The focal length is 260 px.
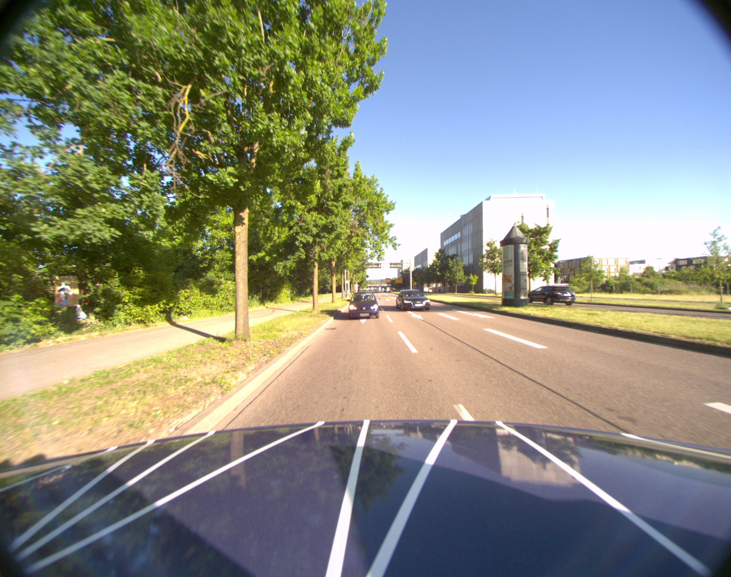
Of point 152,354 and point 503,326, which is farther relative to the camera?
point 503,326

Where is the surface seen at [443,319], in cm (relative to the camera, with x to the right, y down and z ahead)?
(407, 162, 1340)

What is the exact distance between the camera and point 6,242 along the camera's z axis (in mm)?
6362

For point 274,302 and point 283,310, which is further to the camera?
point 274,302

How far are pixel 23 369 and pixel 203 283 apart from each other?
9.43 metres

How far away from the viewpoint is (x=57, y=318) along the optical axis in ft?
22.8

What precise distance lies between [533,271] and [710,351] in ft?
103

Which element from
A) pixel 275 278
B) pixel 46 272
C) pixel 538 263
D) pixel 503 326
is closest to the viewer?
pixel 46 272

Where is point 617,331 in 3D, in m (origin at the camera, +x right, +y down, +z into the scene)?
(7.71, 1.32, 7.81)

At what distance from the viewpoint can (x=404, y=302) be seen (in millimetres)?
18365

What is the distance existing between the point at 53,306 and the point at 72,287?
632mm

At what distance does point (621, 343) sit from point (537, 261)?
3035 centimetres

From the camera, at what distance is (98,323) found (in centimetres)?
819

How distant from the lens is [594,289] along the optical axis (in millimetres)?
54496

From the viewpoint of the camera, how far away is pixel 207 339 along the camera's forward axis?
27.6ft

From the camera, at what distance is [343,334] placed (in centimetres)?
989

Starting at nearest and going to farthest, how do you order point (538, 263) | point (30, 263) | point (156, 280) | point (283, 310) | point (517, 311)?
1. point (30, 263)
2. point (156, 280)
3. point (517, 311)
4. point (283, 310)
5. point (538, 263)

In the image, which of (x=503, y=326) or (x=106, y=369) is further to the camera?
(x=503, y=326)

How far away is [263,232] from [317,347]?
15.6 feet

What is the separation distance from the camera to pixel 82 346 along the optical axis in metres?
7.05

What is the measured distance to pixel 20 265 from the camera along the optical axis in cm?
589

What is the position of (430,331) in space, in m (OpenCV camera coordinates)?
(2.54, 1.66, 10.01)

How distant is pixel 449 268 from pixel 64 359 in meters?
76.6
